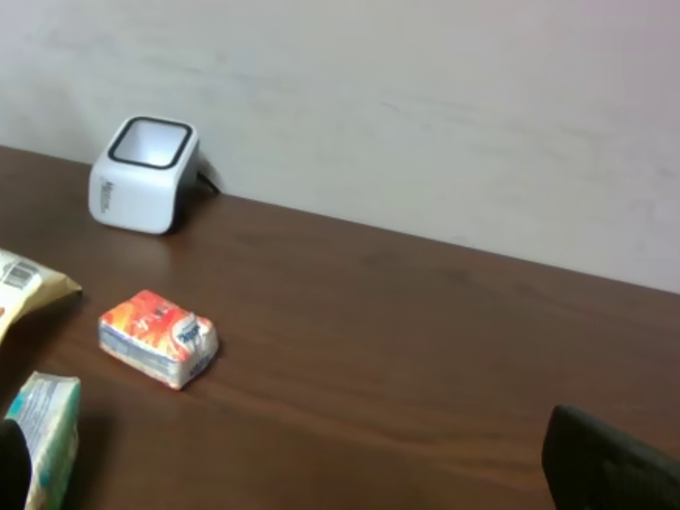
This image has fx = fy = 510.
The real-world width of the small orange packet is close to 5 centimeters.
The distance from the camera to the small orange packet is 33 centimeters.
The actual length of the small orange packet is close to 8 centimeters.
